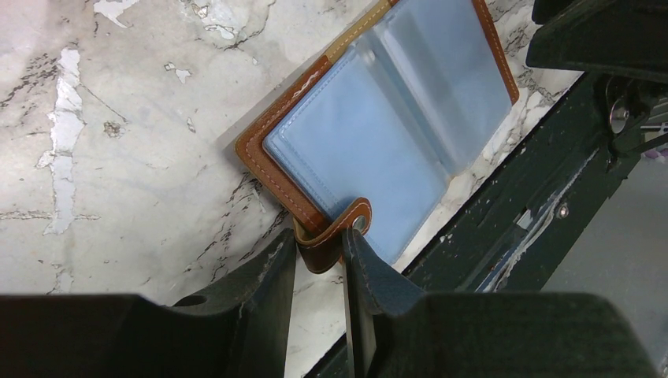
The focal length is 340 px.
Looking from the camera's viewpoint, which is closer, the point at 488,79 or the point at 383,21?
the point at 383,21

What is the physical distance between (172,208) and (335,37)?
0.329ft

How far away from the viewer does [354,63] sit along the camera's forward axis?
5.86 inches

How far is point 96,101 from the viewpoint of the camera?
4.44 inches

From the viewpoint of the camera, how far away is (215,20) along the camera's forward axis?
12.6 centimetres

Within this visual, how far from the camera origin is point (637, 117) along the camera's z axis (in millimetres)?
302

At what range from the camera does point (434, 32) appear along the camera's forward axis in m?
0.169

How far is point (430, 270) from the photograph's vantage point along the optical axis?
21.5 cm

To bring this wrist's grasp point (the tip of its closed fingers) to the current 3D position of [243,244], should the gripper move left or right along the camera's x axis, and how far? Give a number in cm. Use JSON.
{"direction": "left", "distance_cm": 3.3}

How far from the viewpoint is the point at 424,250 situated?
0.693ft

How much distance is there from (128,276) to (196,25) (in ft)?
0.317

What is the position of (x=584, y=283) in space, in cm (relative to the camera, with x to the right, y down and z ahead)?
(24.0, 8.7, 32.7)

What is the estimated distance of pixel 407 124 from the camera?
0.559 feet

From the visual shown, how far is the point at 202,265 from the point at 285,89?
82 mm

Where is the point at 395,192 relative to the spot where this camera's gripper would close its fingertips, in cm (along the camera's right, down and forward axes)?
(3.7, -1.9, 2.2)

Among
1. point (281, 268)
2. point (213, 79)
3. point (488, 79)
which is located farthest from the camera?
point (488, 79)

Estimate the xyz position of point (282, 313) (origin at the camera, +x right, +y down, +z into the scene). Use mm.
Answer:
(-17, 37, 105)

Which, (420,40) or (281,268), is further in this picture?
(420,40)

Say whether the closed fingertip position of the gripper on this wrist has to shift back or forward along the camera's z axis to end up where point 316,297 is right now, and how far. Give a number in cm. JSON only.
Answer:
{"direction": "forward", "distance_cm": 2.4}

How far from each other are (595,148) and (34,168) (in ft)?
1.200

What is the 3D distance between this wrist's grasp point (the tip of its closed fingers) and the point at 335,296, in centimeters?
4.7

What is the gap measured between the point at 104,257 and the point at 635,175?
442mm

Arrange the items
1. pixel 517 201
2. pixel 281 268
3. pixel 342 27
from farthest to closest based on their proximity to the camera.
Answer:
pixel 517 201 → pixel 342 27 → pixel 281 268

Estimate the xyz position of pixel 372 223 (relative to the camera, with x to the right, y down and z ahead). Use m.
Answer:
(0.017, 0.015, 0.167)

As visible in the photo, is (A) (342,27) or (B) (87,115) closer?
(B) (87,115)

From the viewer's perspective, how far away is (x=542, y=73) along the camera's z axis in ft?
0.775

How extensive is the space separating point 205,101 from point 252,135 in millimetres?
22
